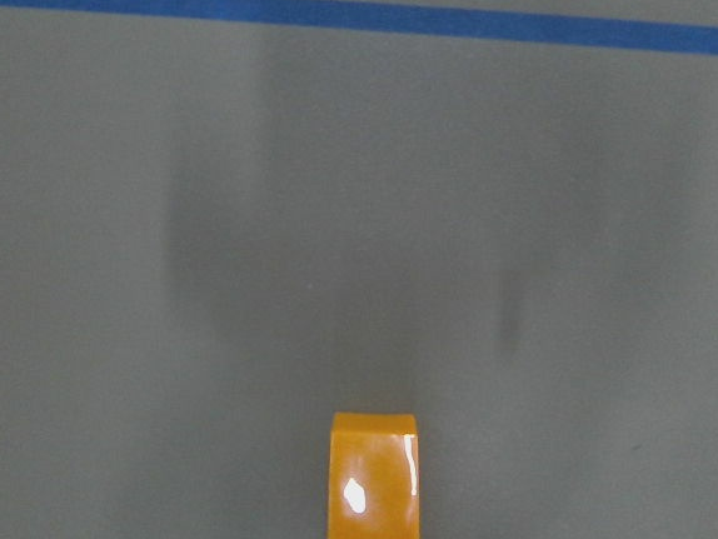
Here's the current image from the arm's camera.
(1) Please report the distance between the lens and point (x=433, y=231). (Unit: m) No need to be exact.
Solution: 0.22 m.
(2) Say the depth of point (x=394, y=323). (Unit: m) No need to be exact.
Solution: 0.22 m.
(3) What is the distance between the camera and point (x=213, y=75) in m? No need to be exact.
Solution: 0.21 m.
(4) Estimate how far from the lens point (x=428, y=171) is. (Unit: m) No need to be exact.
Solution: 0.22 m.
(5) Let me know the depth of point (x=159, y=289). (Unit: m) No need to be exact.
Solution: 0.22 m.
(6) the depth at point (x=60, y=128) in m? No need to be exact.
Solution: 0.22 m.
